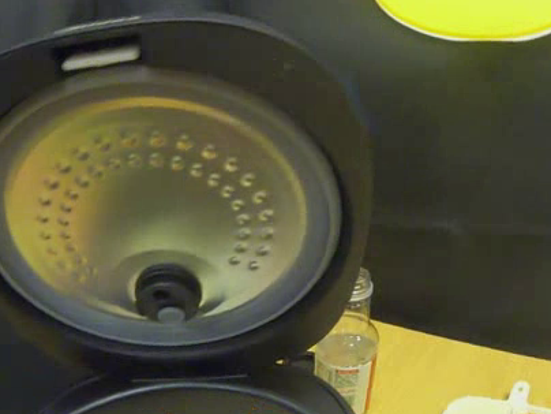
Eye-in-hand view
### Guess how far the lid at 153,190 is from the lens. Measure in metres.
The depth is 0.21 metres.

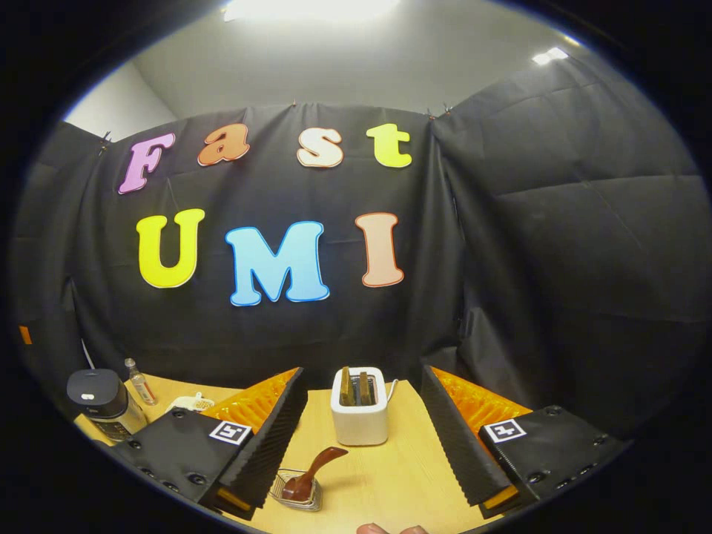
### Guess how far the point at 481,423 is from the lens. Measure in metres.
The depth is 0.07 metres.

